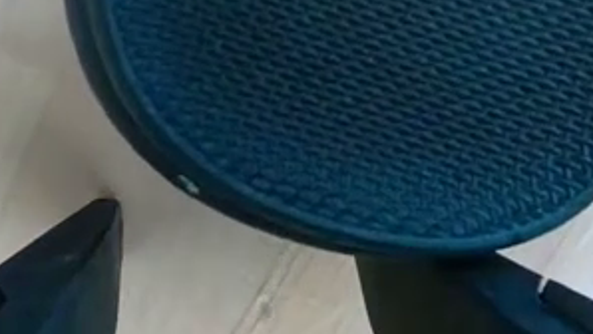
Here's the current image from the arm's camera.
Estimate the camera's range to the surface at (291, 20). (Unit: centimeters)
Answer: 8.1 cm
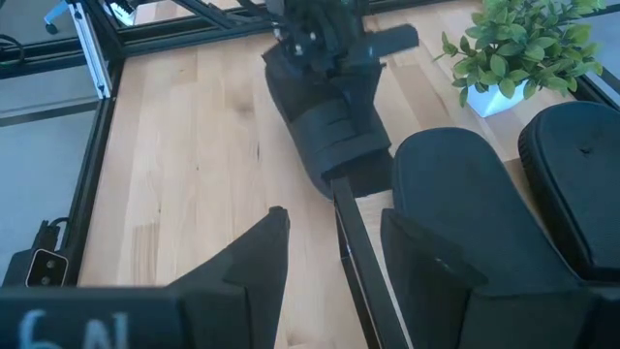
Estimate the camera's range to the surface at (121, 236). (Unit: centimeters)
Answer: 39.8 cm
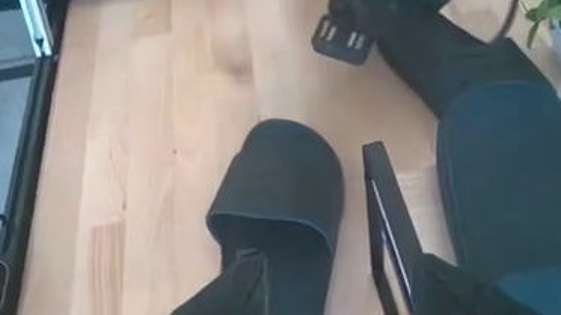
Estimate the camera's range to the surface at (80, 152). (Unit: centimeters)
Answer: 52.9 cm
